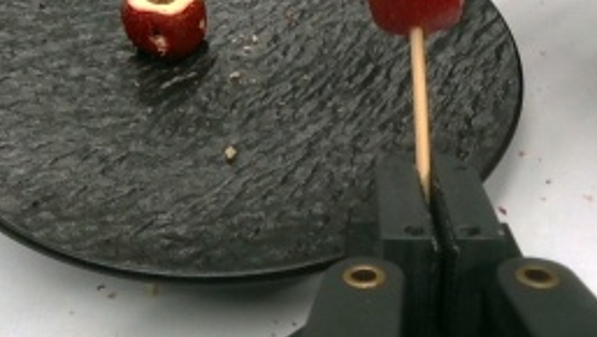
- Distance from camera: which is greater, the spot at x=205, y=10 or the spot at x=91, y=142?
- The spot at x=205, y=10 is further.
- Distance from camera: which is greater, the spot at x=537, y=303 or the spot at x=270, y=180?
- The spot at x=270, y=180 is further.
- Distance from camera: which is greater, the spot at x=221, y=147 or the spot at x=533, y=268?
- The spot at x=221, y=147 is further.
